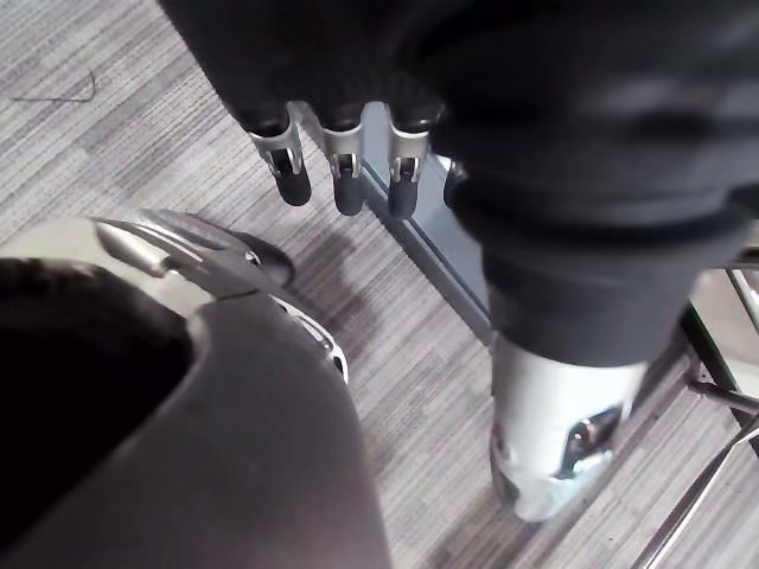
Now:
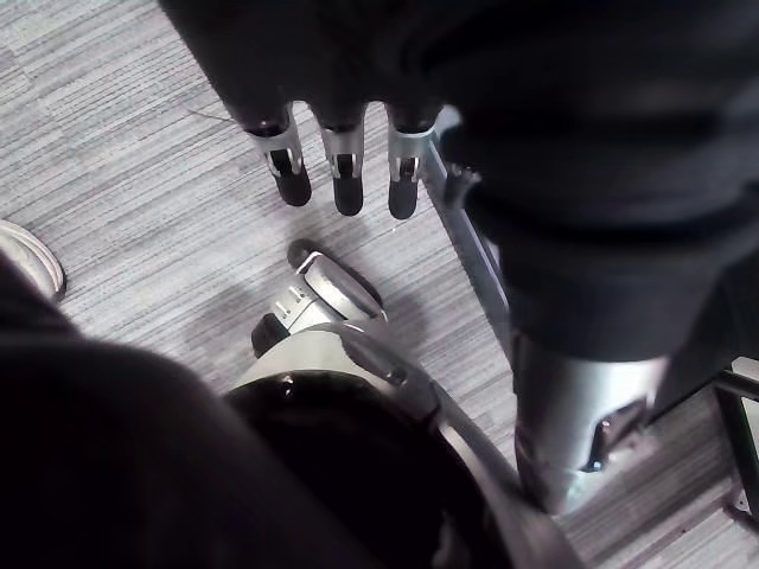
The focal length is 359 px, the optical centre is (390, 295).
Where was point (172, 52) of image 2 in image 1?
out of view
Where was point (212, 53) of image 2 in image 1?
on the gripper
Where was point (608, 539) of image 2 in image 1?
hidden
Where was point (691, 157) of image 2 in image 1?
on the gripper
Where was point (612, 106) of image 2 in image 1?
on the gripper
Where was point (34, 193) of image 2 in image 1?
out of view
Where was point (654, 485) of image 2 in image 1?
hidden
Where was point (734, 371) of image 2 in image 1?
hidden
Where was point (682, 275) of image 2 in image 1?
on the gripper
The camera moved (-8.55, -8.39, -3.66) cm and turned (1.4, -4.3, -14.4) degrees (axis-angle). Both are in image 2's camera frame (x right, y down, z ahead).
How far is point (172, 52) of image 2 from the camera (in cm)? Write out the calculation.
Match in image 1: out of view, so can't triangulate
Depth ≈ 54.3 cm
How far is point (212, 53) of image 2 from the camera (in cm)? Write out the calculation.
Match in image 1: it moves with the camera, so can't triangulate
Depth ≈ 8.3 cm
